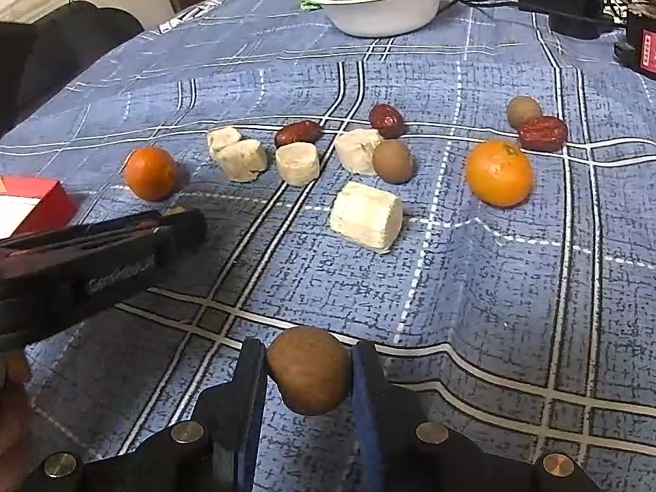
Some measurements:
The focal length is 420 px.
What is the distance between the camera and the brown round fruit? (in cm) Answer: 10.6
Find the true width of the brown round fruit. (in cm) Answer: 2.1
